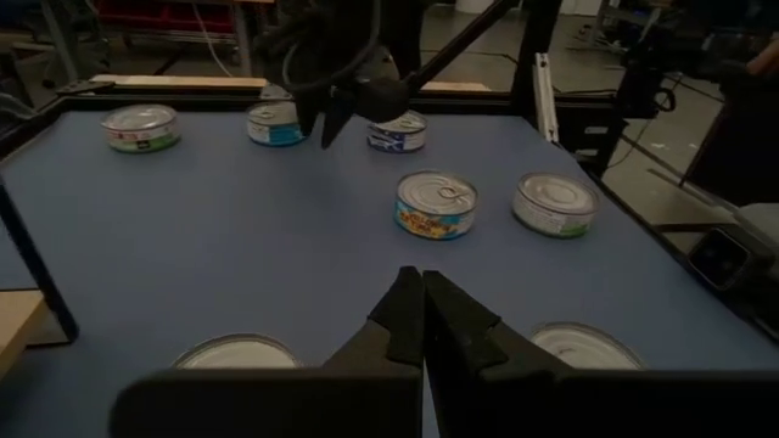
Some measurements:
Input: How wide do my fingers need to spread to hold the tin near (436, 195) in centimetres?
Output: 7.6 cm
